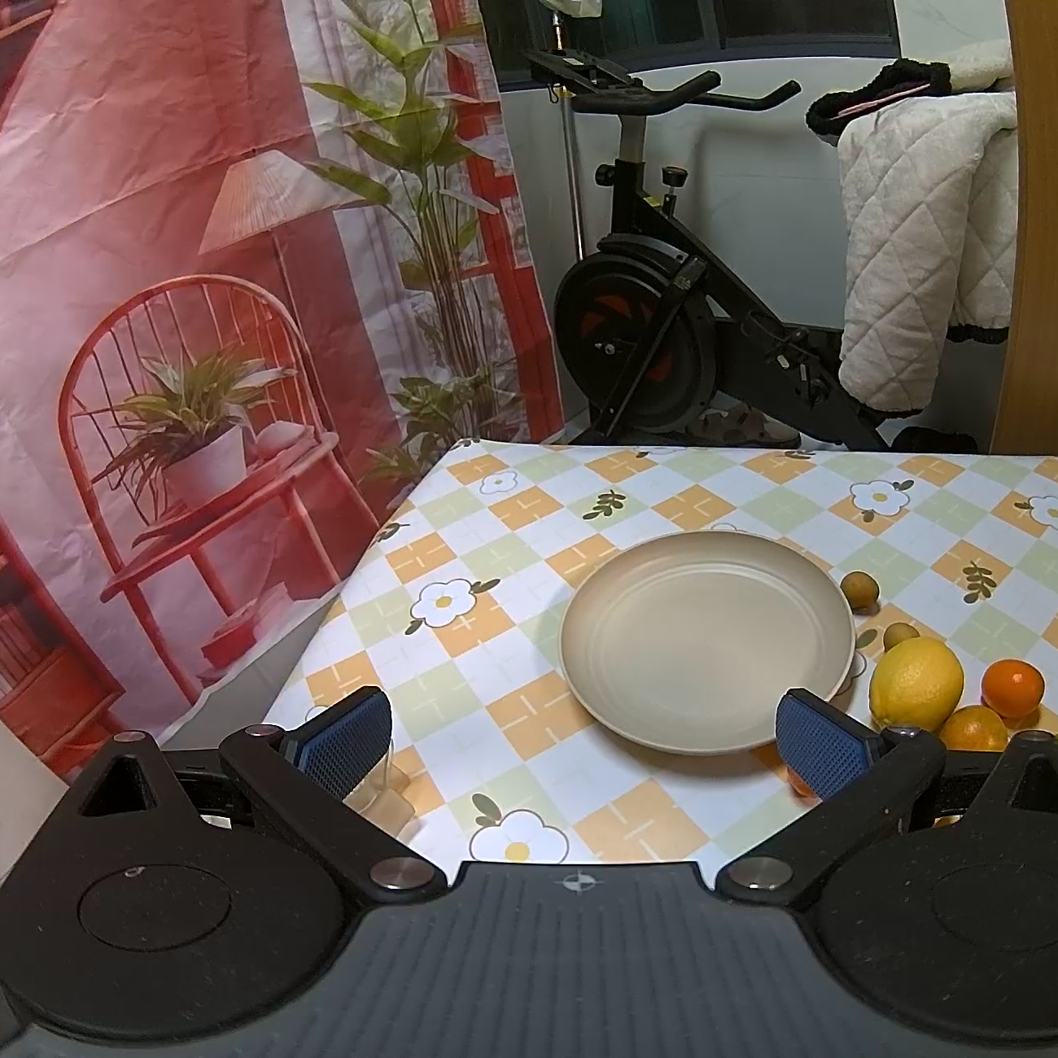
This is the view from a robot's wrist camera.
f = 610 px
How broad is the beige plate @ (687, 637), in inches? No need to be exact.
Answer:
approx. 8 inches
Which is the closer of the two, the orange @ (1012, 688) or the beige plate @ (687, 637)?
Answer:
the orange
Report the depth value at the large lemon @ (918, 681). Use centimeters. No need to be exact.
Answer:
approx. 30 centimeters
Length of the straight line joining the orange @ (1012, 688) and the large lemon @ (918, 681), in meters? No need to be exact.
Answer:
approx. 0.07 meters
